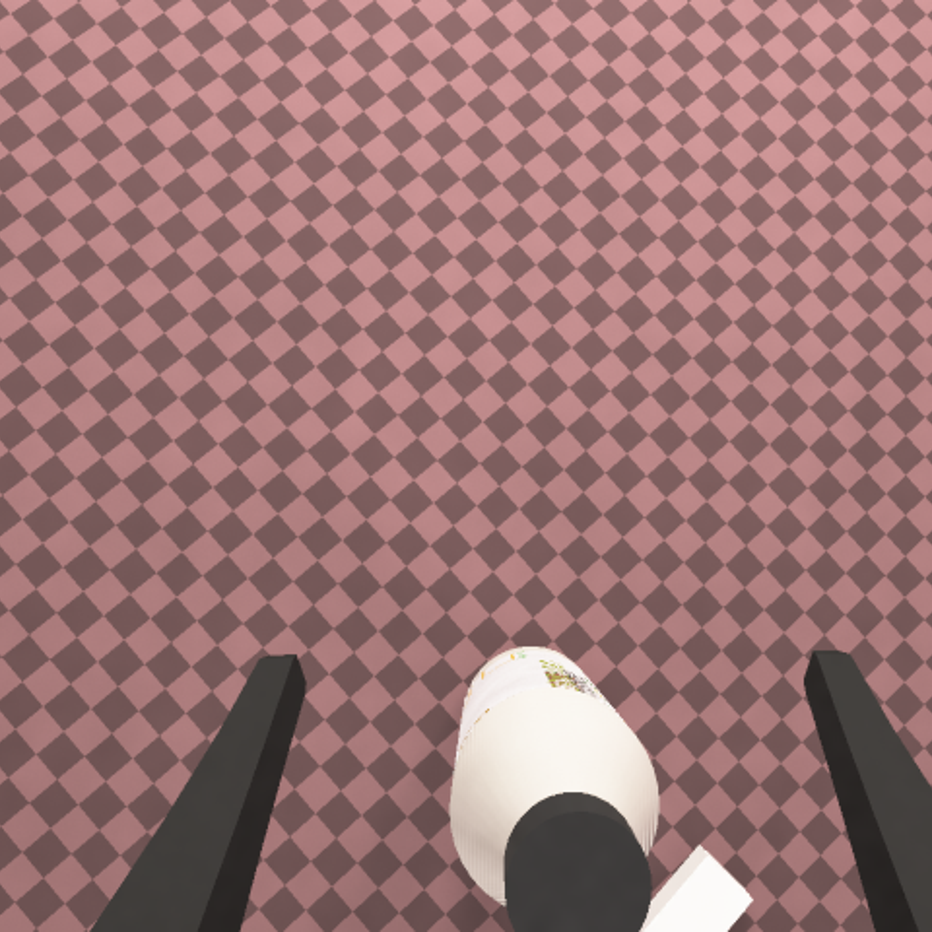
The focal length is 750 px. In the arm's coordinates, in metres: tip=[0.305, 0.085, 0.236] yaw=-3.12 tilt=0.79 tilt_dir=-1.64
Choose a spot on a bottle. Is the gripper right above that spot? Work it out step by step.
Bottle: at (552, 769)
Where the gripper would land if it went straight down: (516, 604)
Error right in the image ≈ 0.002 m
Error up in the image ≈ -0.030 m
Image right, in the arm's axes = (cos(yaw), sin(yaw)) = (cos(-3.12), sin(-3.12)) = (-1.000, -0.022)
Image up, in the arm's axes = (-sin(yaw), cos(yaw)) = (0.022, -1.000)
Move = error right · image right + error up · image up = 0.002 · (-1.000, -0.022) + (-0.030) · (0.022, -1.000) = (-0.003, 0.030) m
Goal = tip + move = (0.305, 0.085) + (-0.003, 0.030) = (0.302, 0.115) m
Distance to move = √((-0.003)² + 0.030²) = 0.030 m
Lined up (within 0.02 m)? 0.030 ≥ 0.02, so no
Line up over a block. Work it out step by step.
Block: at (698, 898)
Where the gripper would land if it went straight down: (516, 604)
Error right in the image ≈ 0.071 m
Error up in the image ≈ -0.117 m
Image right, in the arm's axes = (cos(yaw), sin(yaw)) = (cos(-3.12), sin(-3.12)) = (-1.000, -0.022)
Image up, in the arm's axes = (-sin(yaw), cos(yaw)) = (0.022, -1.000)
Move = error right · image right + error up · image up = 0.071 · (-1.000, -0.022) + (-0.117) · (0.022, -1.000) = (-0.074, 0.115) m
Goal = tip + move = (0.305, 0.085) + (-0.074, 0.115) = (0.231, 0.200) m
Distance to move = √((-0.074)² + 0.115²) = 0.137 m
Lined up already (within 0.02 m)? 0.137 ≥ 0.02, so no
